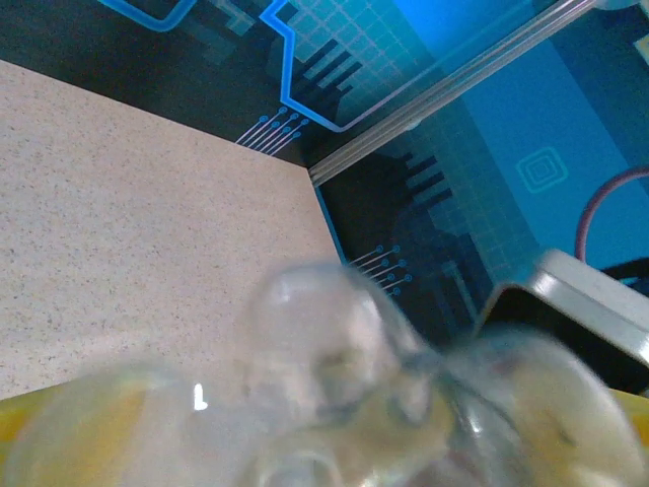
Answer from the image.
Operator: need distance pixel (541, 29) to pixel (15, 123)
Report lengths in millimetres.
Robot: 888 millimetres.
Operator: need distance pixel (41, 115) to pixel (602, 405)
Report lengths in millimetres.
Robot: 633 millimetres.
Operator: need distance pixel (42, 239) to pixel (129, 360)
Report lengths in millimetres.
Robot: 168 millimetres.
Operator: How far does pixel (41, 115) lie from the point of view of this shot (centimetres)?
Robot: 50.5 centimetres.
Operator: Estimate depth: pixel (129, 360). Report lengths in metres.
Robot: 0.459 metres.
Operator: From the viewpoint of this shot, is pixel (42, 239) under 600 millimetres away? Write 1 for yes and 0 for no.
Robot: 1
